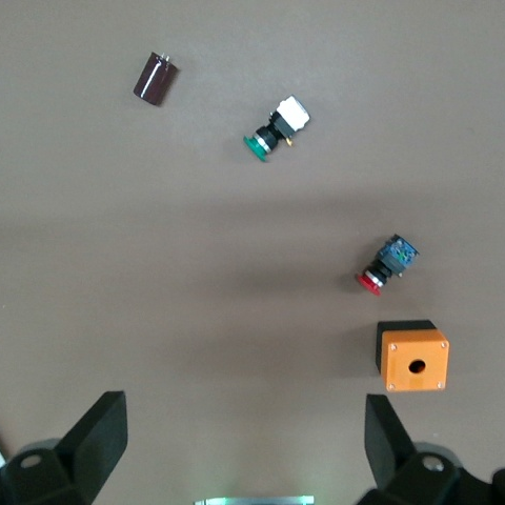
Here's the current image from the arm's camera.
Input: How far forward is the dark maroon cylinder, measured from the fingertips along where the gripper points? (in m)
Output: 0.326m.
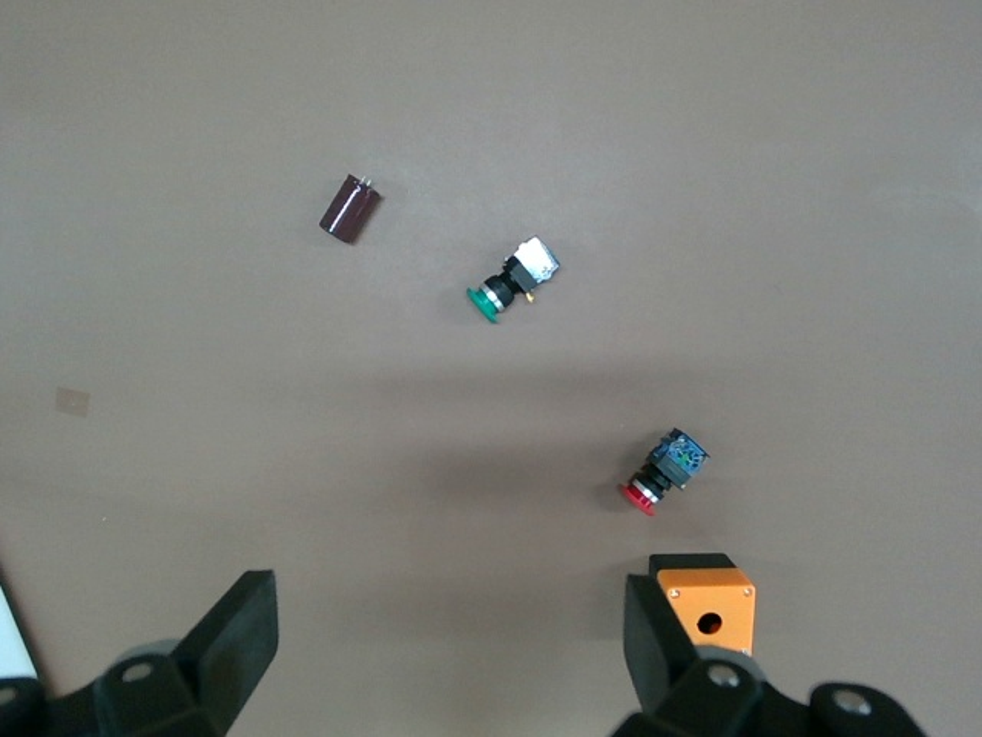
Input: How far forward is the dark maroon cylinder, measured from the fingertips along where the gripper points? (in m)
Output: 0.355m.
